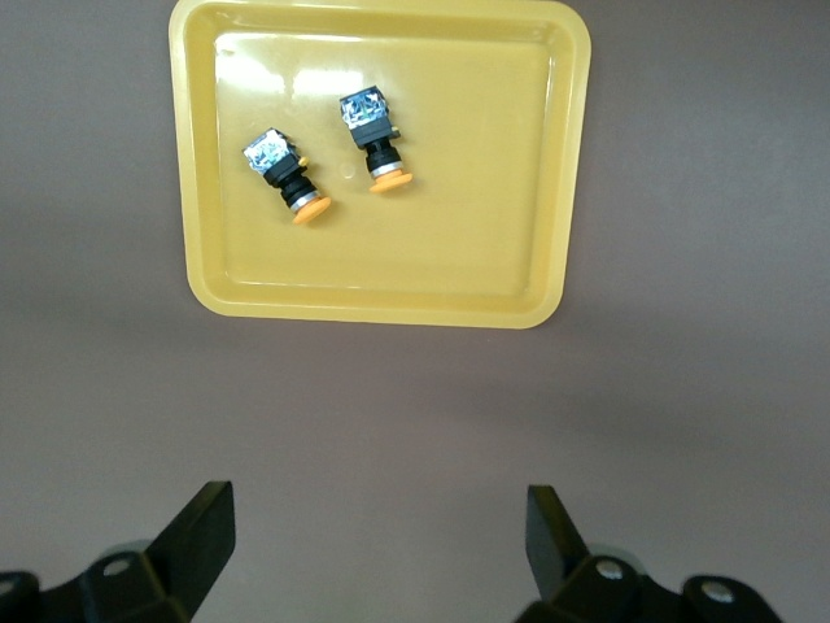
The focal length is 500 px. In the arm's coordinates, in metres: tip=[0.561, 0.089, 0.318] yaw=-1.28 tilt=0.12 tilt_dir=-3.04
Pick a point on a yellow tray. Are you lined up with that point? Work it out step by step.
Yellow tray: pixel (483, 78)
Spot straight below the gripper: (410, 299)
Offset right in the image ≈ 0.063 m
Offset up in the image ≈ 0.191 m
Image right, in the arm's axes = (cos(yaw), sin(yaw)) = (cos(-1.28), sin(-1.28)) = (0.287, -0.958)
Image up, in the arm's axes = (-sin(yaw), cos(yaw)) = (0.958, 0.287)
Move = offset right * image right + offset up * image up = 0.063 * (0.287, -0.958) + 0.191 * (0.958, 0.287) = (0.201, -0.006) m
Target = tip + move = (0.561, 0.089) + (0.201, -0.006) = (0.762, 0.083) m
Distance to move = sqrt(0.201^2 + (-0.006)^2) = 0.201 m
Lined up (within 0.02 m)? 0.201 >= 0.02, so no
